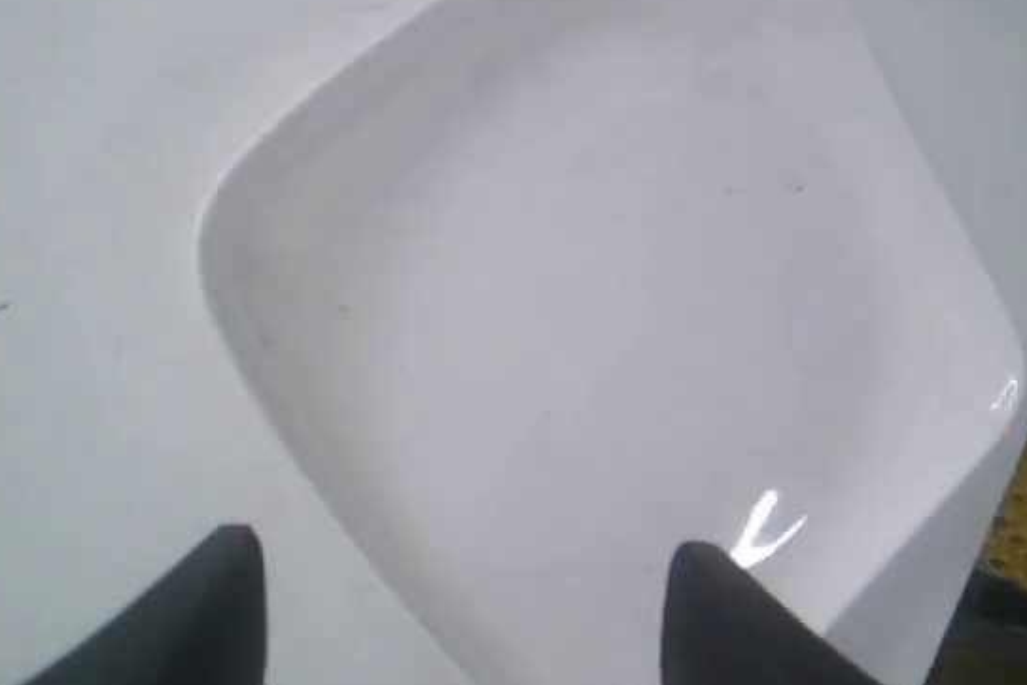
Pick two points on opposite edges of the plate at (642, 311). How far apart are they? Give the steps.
Physical span ≈ 23.7 cm
Edges: (413, 24), (852, 598)
Span in pixels = √((852 - 413)² + (598 - 24)²) = 723 px
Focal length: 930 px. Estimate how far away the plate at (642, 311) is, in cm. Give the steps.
Depth = focal length × physical span / span in pixels = 930 × 23.7 / 723 = 30.5 cm
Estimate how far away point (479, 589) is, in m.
0.28
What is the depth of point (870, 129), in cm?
33.6
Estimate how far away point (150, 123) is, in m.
0.24
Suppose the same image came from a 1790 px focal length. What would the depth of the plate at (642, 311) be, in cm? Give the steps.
Depth = focal length × physical span / span in pixels = 1790 × 23.7 / 723 = 58.7 cm
